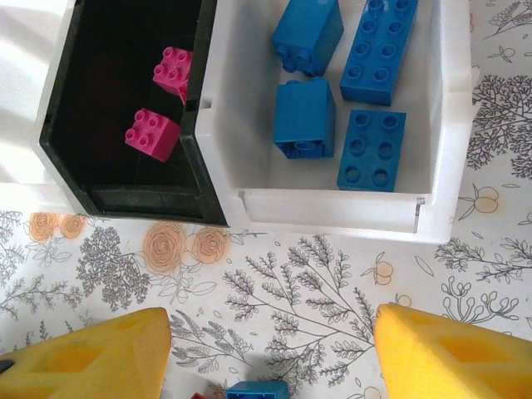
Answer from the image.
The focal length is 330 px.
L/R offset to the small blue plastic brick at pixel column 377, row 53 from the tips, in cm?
right by 6.7
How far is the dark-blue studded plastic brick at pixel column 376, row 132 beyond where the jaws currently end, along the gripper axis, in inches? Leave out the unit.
4.5
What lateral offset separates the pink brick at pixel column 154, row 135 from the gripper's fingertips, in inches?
left by 3.5
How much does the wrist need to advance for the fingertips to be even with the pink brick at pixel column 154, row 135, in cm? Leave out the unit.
17.9
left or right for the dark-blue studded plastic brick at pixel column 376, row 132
right
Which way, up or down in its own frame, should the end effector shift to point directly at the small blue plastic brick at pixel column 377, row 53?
up
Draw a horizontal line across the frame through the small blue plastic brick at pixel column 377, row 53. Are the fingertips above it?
no
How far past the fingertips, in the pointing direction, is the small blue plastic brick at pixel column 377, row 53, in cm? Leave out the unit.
14.6
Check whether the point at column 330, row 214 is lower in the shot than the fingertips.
no
